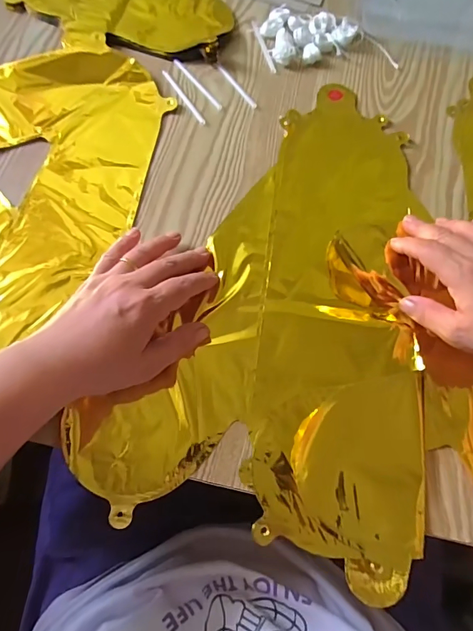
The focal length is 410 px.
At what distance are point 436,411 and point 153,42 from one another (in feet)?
1.54

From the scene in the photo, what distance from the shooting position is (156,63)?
0.44m

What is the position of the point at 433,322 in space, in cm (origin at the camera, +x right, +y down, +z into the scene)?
(15.0, 0.5, 31.1)

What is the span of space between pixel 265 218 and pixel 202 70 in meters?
0.20

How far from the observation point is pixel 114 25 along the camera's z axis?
0.45m

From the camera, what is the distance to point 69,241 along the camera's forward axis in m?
0.36

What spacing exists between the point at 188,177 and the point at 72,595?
41.3 centimetres

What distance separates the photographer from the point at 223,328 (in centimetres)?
34.0

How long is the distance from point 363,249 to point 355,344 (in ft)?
0.32

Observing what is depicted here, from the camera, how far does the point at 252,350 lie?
0.33 m

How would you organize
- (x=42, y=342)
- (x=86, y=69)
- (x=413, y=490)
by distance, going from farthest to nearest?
(x=86, y=69)
(x=413, y=490)
(x=42, y=342)

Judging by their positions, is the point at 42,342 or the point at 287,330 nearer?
the point at 42,342

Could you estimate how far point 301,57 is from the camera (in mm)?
449

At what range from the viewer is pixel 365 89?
44.3 centimetres

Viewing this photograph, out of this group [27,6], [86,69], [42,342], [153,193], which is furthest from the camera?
[27,6]

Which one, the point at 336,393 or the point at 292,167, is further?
the point at 292,167

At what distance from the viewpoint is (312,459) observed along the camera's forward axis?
0.973 ft

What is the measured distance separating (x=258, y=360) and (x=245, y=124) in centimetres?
24.9

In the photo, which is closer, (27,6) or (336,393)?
(336,393)

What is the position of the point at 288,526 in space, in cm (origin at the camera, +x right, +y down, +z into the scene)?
(3.6, 14.7, 28.4)

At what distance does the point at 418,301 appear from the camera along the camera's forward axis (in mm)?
335

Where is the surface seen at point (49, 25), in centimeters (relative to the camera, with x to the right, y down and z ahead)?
(-21.1, -32.7, 46.1)

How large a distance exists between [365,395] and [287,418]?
0.205ft
